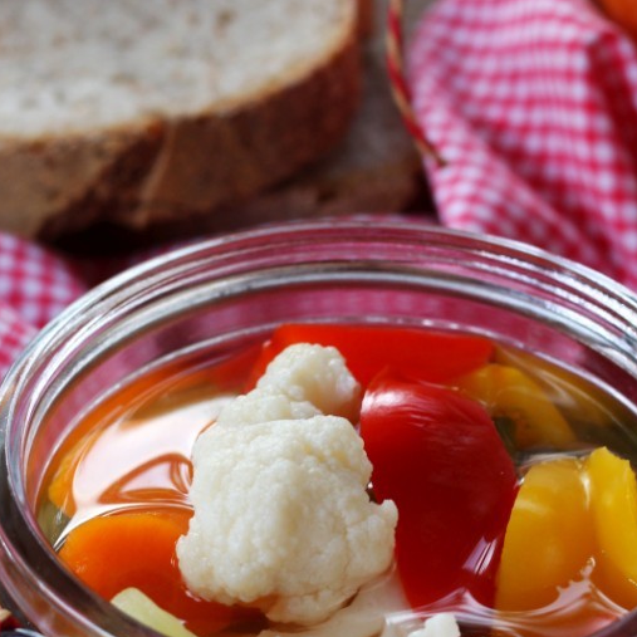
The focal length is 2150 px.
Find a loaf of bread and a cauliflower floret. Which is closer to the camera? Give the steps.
Loaf of bread: at (118, 84), depth ≈ 51.7 cm
Cauliflower floret: at (285, 496), depth ≈ 27.5 cm
Comparison: 27.5 < 51.7
Answer: cauliflower floret
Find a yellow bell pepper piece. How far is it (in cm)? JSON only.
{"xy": [579, 534], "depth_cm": 29.0}
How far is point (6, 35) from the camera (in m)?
0.558
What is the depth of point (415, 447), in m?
0.294
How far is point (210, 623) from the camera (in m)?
0.283
